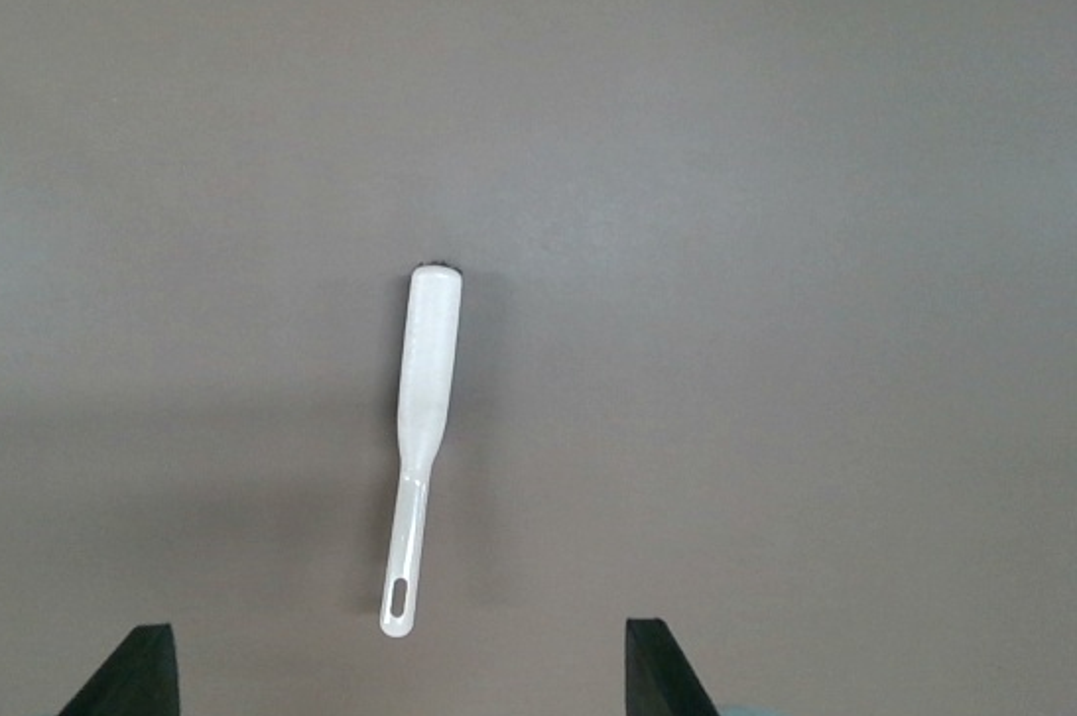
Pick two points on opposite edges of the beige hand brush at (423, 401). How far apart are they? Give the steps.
Real span: about 27.6 cm
Edge pixels: (399, 635), (438, 263)
Span in the image = sqrt((438 - 399)^2 + (635 - 263)^2) = 374 px
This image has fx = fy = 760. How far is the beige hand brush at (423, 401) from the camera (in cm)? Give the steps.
Depth = focal length * real span / span in the image = 760 * 27.6 / 374 = 56.1 cm
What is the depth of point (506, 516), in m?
0.634
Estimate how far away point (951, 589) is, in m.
0.634
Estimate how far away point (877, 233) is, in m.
0.606
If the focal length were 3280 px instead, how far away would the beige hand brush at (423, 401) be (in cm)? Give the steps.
Depth = focal length * real span / span in the image = 3280 * 27.6 / 374 = 242.1 cm
